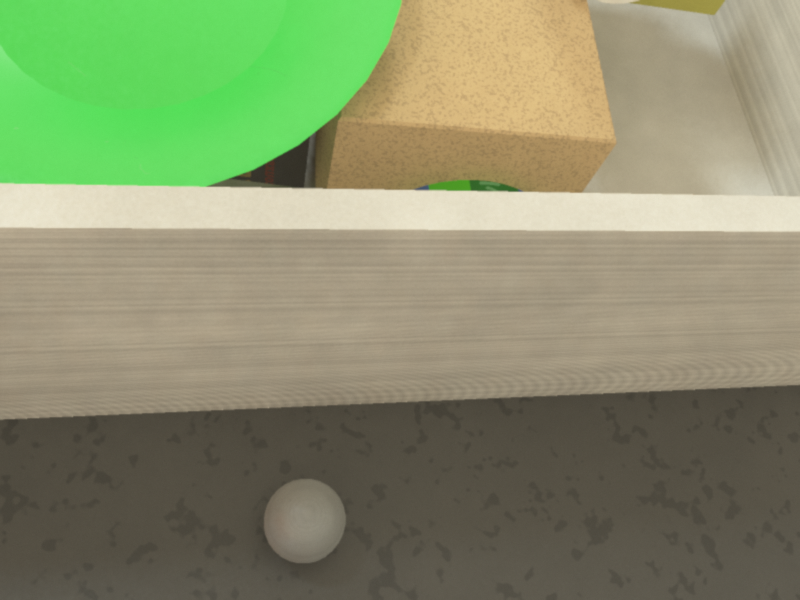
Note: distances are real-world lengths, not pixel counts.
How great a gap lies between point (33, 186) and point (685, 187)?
274 mm

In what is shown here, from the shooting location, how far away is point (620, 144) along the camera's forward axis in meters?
0.336

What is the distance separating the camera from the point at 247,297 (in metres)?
0.179

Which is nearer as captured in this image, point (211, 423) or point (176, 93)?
point (176, 93)

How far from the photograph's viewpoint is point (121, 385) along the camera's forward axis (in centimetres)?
22.4

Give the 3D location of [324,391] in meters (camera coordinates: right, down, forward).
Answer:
(-0.025, 0.030, 0.248)

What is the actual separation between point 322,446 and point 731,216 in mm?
149

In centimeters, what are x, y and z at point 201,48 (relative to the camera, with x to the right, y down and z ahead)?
(-5.7, -7.3, 21.5)

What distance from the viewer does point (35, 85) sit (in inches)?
8.12

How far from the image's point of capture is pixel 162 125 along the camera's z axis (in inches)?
7.95

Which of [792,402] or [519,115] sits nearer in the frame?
[519,115]

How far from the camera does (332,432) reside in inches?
10.16

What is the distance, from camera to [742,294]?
0.684 ft

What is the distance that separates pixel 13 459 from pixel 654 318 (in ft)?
0.664

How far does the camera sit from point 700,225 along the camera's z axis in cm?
17.2

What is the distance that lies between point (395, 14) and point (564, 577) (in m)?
0.187

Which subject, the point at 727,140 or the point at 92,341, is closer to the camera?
the point at 92,341
